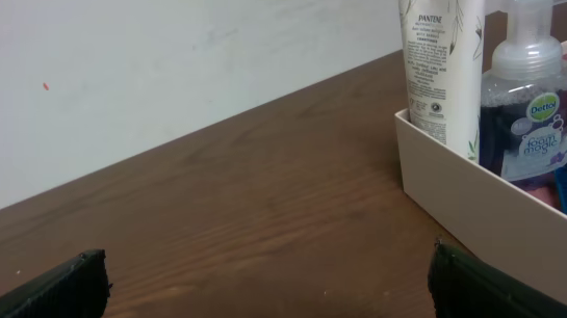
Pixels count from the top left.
To reach the bottle at pixel (x=533, y=83), the hand has to go right.
The bottle at pixel (x=533, y=83) lies ahead of the gripper tips, along the gripper axis, by 17.1 centimeters.
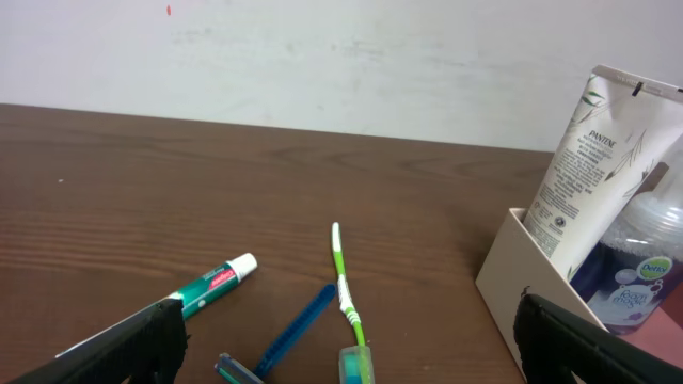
To reach the tube at pixel (x=624, y=128), the hand has to go right.
The tube at pixel (x=624, y=128) lies ahead of the gripper tips, along the gripper axis, by 14.1 centimeters.
